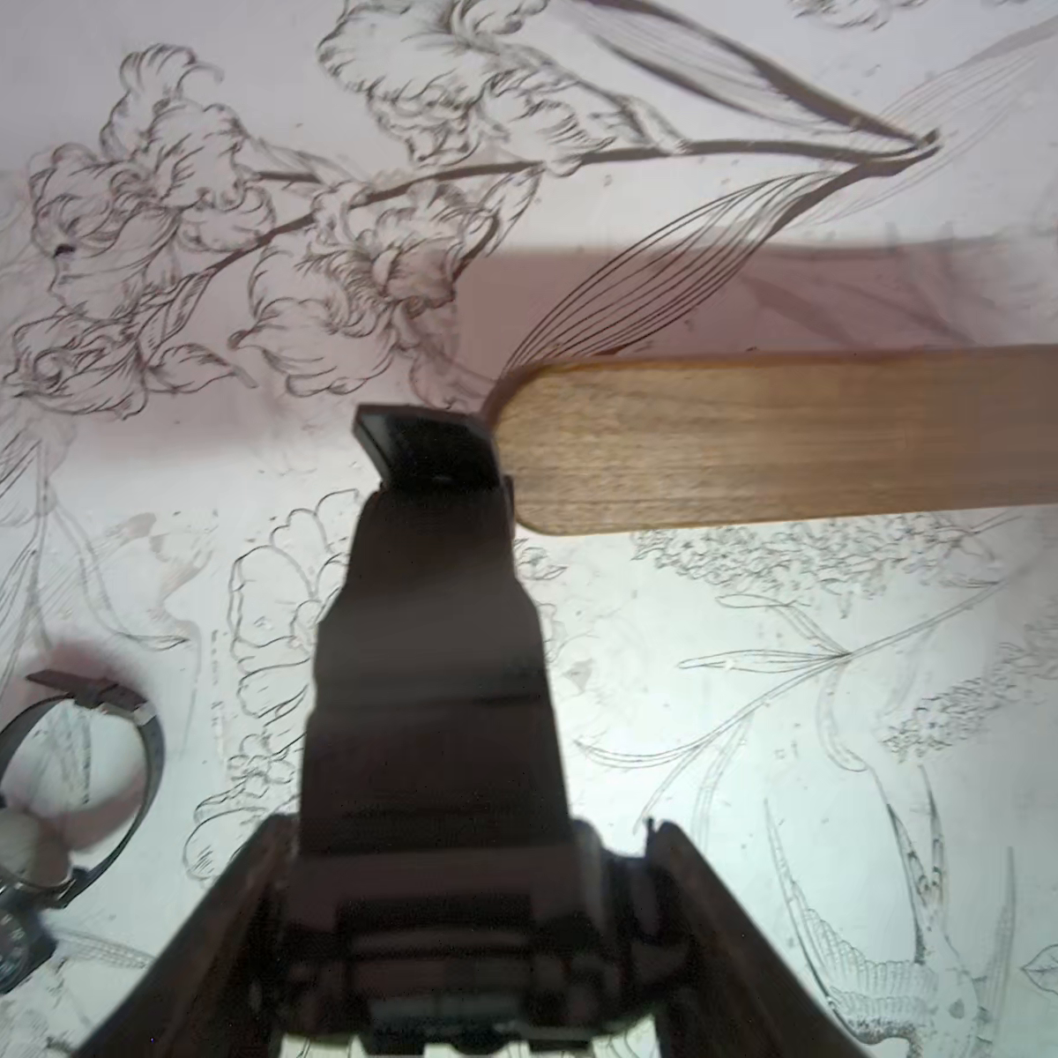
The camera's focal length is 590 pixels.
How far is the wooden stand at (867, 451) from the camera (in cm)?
17.7
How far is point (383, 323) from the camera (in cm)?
24.7
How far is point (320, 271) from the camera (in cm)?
24.4
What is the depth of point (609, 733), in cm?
26.2
